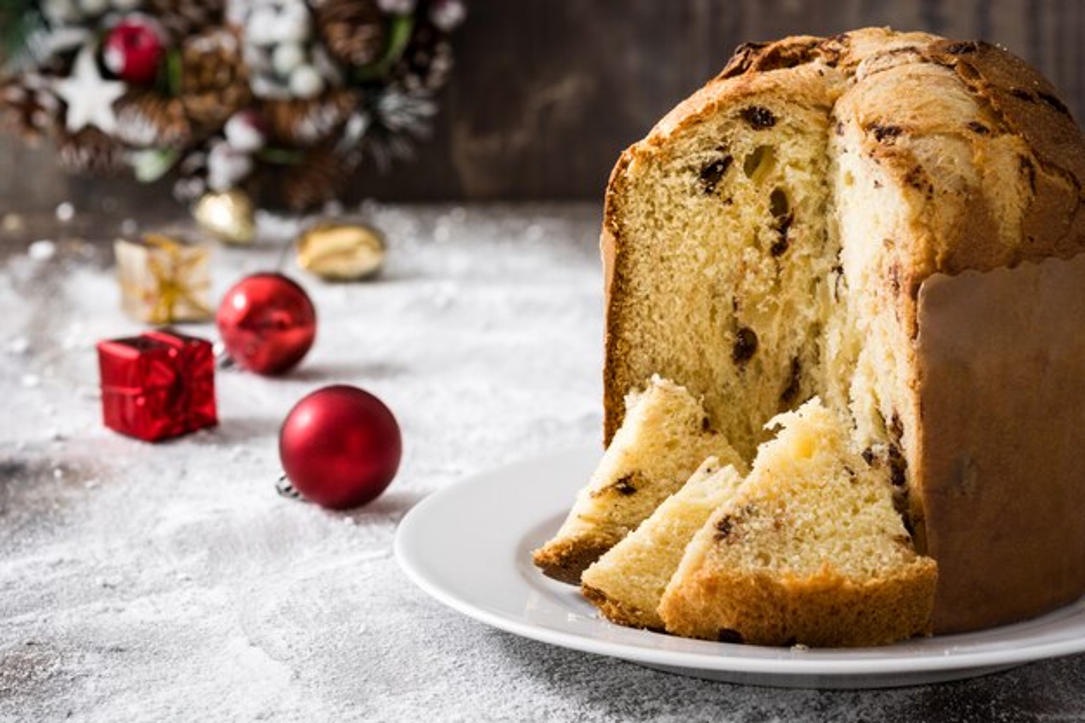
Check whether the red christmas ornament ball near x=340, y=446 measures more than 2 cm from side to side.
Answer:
yes
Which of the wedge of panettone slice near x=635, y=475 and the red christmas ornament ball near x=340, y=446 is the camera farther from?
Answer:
the red christmas ornament ball
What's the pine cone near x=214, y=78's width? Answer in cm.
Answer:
3.6 cm
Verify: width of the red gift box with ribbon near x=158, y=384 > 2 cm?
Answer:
yes
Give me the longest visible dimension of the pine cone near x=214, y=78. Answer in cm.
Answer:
5.4 cm
